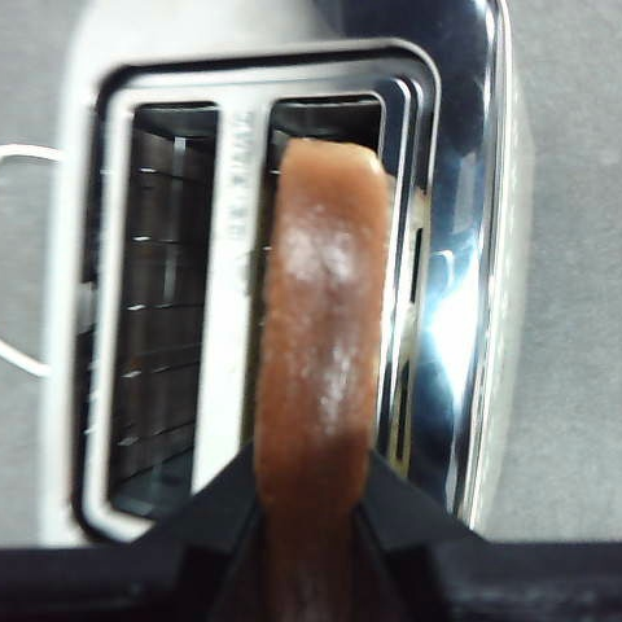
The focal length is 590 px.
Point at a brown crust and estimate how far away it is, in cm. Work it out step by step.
Location: (323, 338)
Opposite edges: (258, 377), (374, 387)
Size in the image = sqrt((374 - 258)^2 + (387 - 377)^2) = 116 px
Actual size: about 1.7 cm
Depth = focal length * actual size / size in the image = 590 * 1.7 / 116 = 8.6 cm
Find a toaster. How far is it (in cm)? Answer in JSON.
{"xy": [465, 259], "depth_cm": 15.9}
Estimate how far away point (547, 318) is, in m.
0.32
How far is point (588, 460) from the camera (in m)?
0.31
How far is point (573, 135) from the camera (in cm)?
30.8
